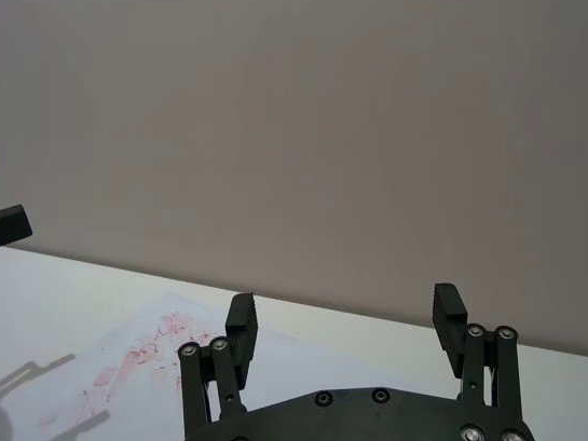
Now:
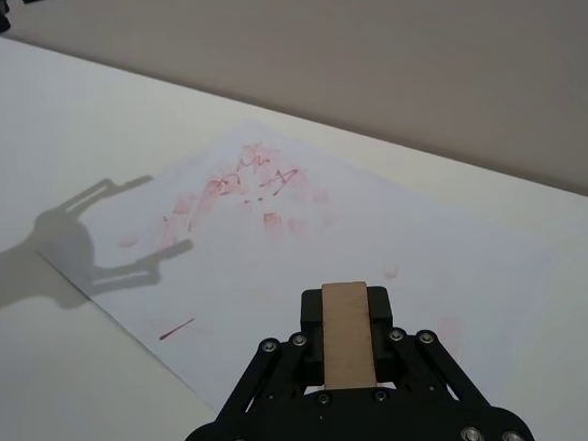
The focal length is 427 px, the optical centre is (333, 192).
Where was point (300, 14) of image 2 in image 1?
[208, 208]
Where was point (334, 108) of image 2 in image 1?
[241, 277]
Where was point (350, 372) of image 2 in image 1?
out of view
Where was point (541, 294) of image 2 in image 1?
hidden
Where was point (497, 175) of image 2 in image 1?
[374, 320]
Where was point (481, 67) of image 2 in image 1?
[345, 240]
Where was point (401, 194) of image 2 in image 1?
[296, 346]
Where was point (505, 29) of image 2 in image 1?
[354, 214]
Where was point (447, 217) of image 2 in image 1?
[332, 362]
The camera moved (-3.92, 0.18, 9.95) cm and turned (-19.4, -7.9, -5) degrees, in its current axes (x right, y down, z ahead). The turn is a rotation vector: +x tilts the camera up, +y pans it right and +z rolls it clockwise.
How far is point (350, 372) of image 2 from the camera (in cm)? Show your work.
Same point in image 1: out of view, so can't triangulate
Depth by eye ≈ 14.0 cm
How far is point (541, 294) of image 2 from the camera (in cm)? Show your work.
Same point in image 1: hidden, so can't triangulate
Depth by eye ≈ 28.1 cm
